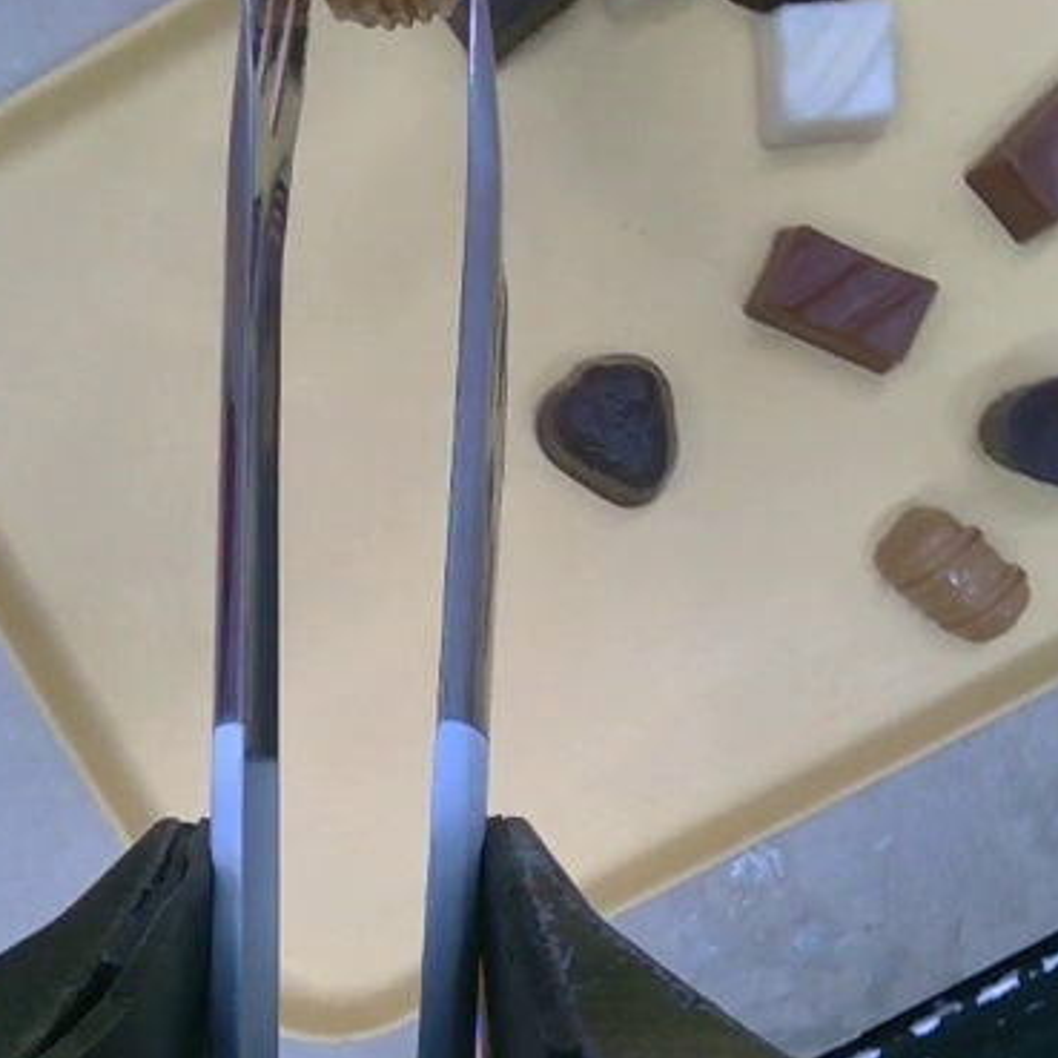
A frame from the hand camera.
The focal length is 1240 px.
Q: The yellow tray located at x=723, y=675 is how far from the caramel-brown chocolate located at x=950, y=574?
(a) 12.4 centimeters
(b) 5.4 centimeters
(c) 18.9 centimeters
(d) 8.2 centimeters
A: b
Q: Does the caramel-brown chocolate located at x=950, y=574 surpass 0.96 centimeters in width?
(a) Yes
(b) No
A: a
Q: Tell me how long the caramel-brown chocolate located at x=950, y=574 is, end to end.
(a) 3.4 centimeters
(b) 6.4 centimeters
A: a
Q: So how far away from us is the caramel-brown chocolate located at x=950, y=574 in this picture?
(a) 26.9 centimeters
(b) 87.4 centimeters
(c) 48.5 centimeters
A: a
